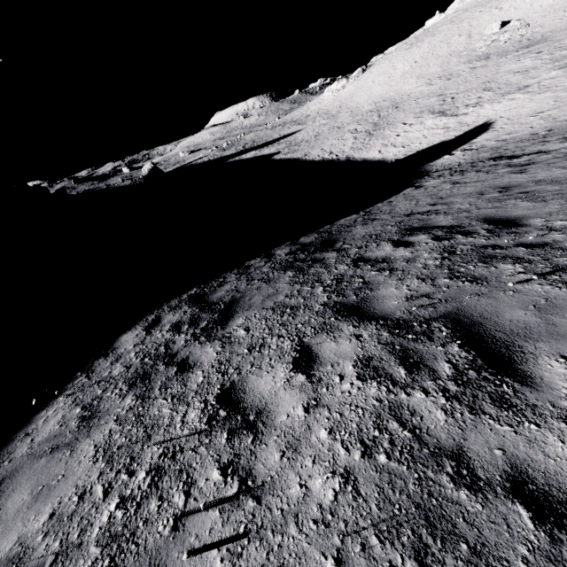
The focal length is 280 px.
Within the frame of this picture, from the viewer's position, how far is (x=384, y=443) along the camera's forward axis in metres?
2.37

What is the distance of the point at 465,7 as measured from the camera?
192ft

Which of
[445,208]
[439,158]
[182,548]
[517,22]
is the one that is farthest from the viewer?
[517,22]

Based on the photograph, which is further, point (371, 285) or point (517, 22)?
point (517, 22)

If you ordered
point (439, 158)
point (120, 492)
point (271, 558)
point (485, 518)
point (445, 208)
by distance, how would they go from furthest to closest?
point (439, 158)
point (445, 208)
point (120, 492)
point (271, 558)
point (485, 518)

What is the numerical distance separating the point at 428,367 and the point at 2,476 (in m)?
5.15

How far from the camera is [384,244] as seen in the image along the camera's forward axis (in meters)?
6.79

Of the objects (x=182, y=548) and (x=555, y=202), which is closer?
(x=182, y=548)

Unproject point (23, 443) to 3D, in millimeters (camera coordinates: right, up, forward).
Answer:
(-3559, -2189, 3881)

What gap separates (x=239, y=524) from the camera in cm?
217

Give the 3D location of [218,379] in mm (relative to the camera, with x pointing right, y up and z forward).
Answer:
(-881, -1301, 3836)

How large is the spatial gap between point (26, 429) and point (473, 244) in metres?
7.92

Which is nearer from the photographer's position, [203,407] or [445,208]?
[203,407]

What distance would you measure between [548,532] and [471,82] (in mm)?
49086

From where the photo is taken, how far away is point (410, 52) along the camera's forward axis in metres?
60.1

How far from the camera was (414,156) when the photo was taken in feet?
86.0

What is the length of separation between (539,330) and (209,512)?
351 centimetres

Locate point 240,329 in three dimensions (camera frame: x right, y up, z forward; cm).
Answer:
(-74, -78, 486)

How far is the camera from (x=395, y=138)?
1321 inches

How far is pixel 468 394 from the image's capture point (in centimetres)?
253

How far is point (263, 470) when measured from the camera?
8.18ft

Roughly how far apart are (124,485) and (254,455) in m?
1.40

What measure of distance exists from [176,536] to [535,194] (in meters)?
9.50
